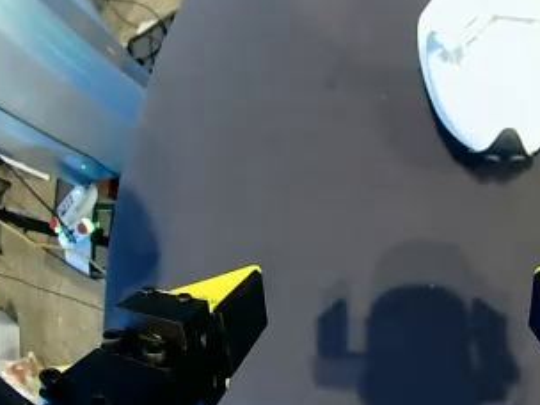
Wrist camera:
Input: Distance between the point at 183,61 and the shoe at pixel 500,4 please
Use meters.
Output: 0.297 m
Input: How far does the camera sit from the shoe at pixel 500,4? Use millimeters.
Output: 165 mm
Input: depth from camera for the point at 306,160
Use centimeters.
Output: 28.1 cm
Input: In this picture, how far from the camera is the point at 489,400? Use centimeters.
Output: 19.7 cm
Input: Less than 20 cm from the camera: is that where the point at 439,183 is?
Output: nope
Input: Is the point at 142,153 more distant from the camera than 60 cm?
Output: nope
